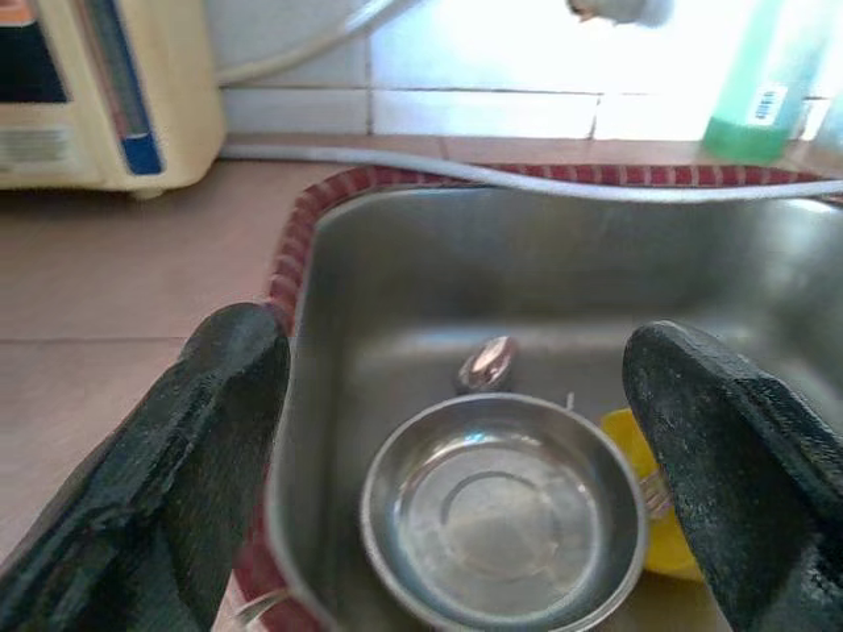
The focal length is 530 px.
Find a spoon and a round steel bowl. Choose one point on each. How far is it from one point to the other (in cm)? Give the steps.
Spoon: pixel (486, 362), depth ~ 42.2 cm
Round steel bowl: pixel (494, 514), depth ~ 33.8 cm
Difference in the image plane ~ 9.0 cm
Depth difference = 42.2 - 33.8 = 8.4 cm
Total distance = sqrt(difference in the image plane**2 + depth difference**2) = sqrt(9.0**2 + 8.4**2) = 12.3 cm
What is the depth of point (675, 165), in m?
0.42
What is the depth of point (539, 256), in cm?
42.0
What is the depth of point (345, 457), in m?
0.36
